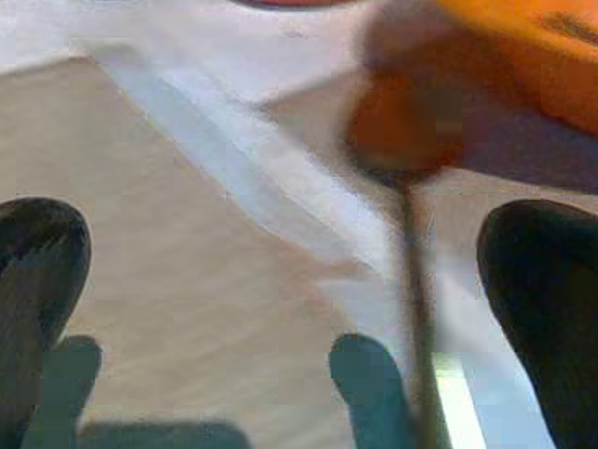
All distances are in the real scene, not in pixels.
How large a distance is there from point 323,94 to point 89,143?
3.99 inches

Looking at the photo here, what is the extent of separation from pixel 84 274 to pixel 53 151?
0.17 metres

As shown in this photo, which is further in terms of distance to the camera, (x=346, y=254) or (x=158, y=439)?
(x=346, y=254)

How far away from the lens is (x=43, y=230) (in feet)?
0.28

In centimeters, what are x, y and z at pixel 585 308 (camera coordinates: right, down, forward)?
(3.3, 1.0, 8.1)

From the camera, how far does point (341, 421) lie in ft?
0.55

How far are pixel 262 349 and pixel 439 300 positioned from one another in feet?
0.17

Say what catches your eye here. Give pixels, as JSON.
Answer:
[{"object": "spoon", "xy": [408, 128]}]

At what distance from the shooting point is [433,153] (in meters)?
0.24

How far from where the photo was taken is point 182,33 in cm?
34.6

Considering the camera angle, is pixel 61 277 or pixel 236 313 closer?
pixel 61 277

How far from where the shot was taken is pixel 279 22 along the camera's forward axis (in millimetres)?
352

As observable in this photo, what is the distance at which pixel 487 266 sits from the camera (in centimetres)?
10.5

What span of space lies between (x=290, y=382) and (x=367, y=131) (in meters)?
0.11

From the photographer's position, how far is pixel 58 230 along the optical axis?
0.292ft

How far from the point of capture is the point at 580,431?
0.08 meters

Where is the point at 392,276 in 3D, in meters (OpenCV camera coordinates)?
(0.027, 0.015, 0.201)
